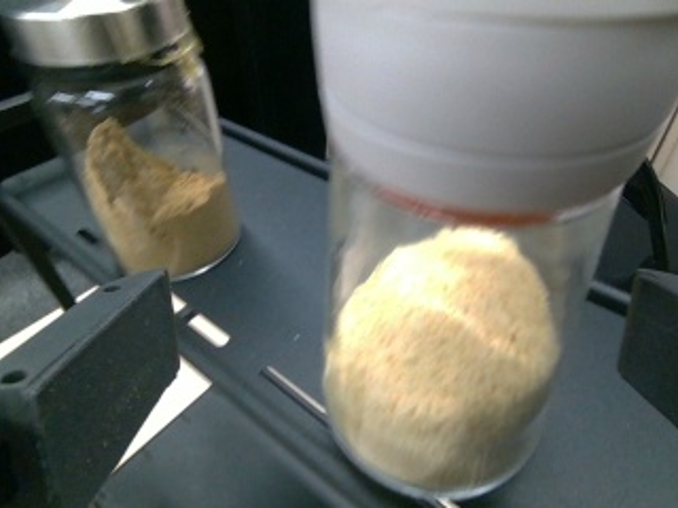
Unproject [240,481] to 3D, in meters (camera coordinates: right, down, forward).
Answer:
(-0.096, 0.224, 0.455)

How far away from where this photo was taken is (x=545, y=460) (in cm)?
16.6

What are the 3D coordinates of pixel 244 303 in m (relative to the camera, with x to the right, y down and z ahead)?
(-0.045, 0.024, 0.222)

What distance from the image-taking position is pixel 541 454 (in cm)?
16.8

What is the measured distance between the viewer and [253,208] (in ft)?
0.907

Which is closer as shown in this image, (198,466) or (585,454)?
(585,454)

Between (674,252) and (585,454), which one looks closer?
(585,454)

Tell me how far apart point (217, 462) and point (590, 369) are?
39.5 centimetres

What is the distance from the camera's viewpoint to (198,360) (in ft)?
0.644

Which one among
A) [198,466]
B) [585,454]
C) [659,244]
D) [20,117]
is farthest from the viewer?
[659,244]

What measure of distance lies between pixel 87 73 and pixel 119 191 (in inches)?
1.96

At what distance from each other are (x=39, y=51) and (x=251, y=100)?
6.203 feet

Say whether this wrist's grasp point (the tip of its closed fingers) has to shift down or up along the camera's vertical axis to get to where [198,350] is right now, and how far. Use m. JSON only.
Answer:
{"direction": "down", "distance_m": 0.035}

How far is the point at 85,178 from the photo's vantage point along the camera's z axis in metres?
0.200

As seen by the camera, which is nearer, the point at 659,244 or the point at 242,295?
the point at 242,295

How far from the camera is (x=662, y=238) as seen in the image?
109.2 cm

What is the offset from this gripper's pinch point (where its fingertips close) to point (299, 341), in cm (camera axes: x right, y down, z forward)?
(-3.0, 3.3, 9.3)

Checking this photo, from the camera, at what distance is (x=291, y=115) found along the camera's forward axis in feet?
6.685

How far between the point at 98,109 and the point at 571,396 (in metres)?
0.219

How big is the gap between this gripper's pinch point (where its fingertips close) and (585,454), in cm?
11.8

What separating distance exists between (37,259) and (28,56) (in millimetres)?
206

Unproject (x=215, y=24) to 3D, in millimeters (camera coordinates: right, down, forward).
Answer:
(-445, -830, 1670)

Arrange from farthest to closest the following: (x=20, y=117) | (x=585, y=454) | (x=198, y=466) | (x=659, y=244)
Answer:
1. (x=659, y=244)
2. (x=198, y=466)
3. (x=20, y=117)
4. (x=585, y=454)

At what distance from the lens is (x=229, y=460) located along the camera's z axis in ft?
1.543

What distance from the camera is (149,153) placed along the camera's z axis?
0.632 feet

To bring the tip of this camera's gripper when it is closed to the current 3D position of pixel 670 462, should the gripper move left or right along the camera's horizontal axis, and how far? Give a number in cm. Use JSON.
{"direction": "right", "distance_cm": 10.8}

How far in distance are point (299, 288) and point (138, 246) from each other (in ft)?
0.255
